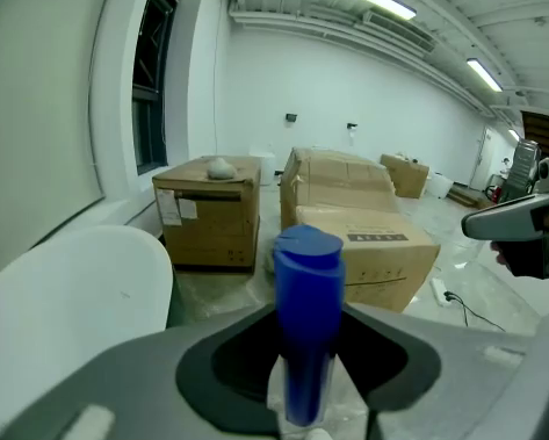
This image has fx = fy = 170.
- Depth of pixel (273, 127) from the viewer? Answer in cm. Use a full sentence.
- The z-distance from the camera to pixel (273, 127) is 254.5 cm.
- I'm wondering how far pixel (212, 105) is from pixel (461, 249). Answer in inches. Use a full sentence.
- The actual distance between pixel (461, 249) and pixel (212, 105) is close to 125.9 in.
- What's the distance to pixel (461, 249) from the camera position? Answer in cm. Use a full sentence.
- The depth of pixel (461, 249) is 118.3 cm.
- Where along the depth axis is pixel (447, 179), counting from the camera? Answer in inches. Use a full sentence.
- From the viewpoint of this photo, pixel (447, 179) is 104.2 in away.
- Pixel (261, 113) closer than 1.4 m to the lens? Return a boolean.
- False
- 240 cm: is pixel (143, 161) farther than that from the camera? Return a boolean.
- False
